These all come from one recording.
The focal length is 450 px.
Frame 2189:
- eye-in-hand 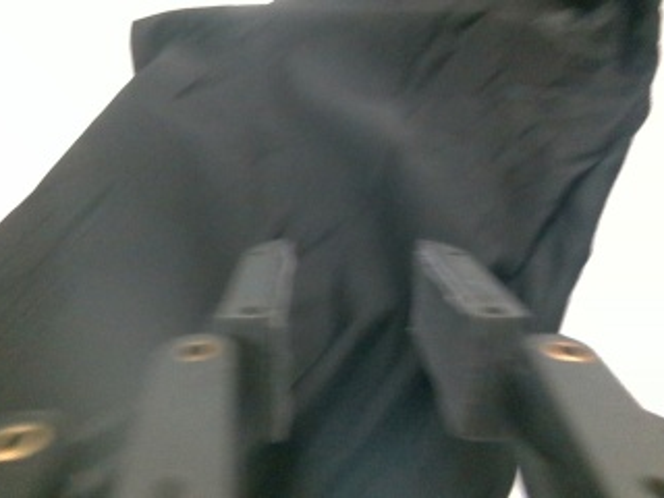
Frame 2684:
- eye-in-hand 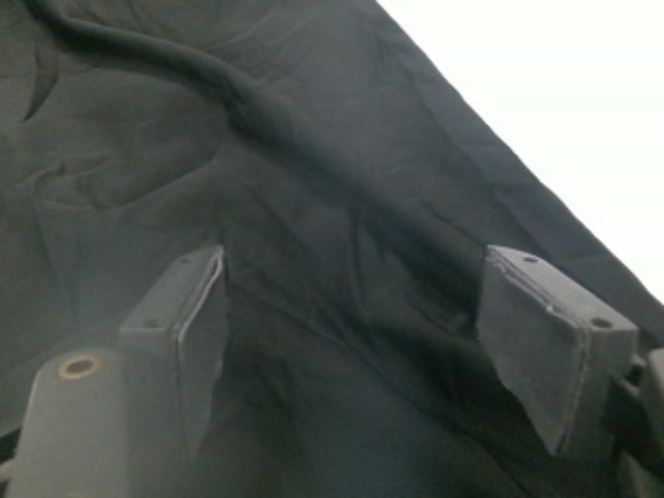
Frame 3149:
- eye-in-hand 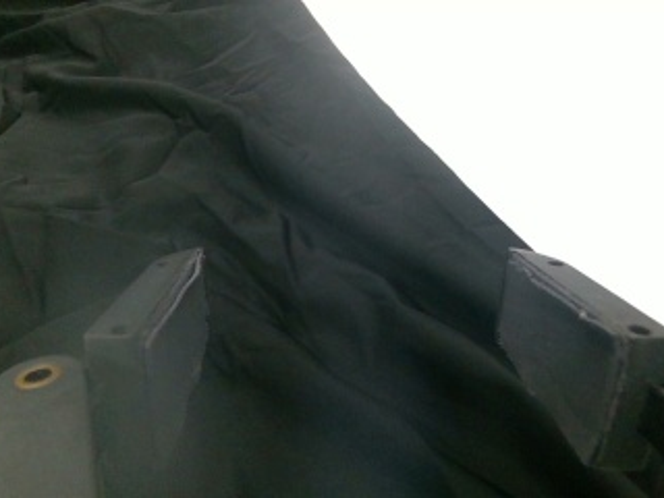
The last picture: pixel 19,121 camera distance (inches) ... 9.1
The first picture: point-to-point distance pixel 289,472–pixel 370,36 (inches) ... 7.9
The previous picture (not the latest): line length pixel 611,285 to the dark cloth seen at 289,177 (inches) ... 4.8
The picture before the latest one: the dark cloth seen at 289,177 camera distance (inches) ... 7.3
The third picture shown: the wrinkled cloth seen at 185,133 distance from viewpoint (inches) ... 8.5
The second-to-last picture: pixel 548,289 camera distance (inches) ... 3.2
